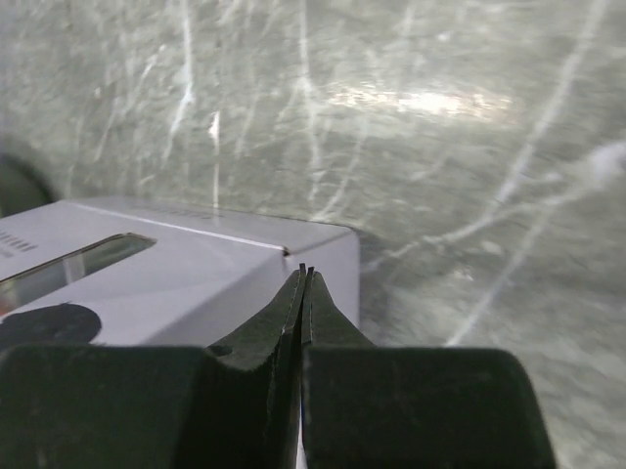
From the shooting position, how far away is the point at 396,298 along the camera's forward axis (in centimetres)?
21.8

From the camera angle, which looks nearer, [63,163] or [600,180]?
[600,180]

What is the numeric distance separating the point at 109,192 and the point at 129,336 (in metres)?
0.316

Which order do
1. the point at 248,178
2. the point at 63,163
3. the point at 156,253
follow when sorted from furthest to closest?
1. the point at 63,163
2. the point at 248,178
3. the point at 156,253

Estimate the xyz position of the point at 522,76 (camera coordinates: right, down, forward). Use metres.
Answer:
(0.085, -0.065, 0.159)

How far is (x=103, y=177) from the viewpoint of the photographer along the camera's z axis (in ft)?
1.304

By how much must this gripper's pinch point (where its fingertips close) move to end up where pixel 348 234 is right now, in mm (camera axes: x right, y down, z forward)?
(21, -18, 67)

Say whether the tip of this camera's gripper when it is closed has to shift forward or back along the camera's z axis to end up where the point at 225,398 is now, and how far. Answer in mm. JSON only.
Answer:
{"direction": "back", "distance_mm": 107}

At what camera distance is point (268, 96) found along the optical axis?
0.796 feet

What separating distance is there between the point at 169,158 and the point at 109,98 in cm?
10.6

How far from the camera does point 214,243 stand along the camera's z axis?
0.201 meters

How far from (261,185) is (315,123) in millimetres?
61

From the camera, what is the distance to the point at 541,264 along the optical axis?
0.556 ft

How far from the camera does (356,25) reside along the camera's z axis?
0.198m

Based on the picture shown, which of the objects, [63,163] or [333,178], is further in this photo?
[63,163]

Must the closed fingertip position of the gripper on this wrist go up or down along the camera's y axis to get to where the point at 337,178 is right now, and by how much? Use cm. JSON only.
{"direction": "up", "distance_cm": 5.0}

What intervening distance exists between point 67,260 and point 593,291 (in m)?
0.255

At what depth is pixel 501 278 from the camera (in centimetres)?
18.1

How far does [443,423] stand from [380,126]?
187mm

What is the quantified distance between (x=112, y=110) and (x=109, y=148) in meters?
0.039

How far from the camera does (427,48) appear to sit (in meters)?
0.179

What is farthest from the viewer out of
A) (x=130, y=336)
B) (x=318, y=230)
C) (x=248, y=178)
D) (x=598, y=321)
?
(x=248, y=178)

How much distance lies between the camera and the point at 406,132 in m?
0.194

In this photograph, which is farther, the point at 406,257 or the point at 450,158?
the point at 406,257

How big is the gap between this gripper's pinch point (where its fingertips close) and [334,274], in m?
0.059

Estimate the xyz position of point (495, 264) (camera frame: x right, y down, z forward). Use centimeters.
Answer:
(8.3, 1.5, 18.1)

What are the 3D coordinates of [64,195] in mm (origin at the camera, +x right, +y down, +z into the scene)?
(-316, -45, 470)
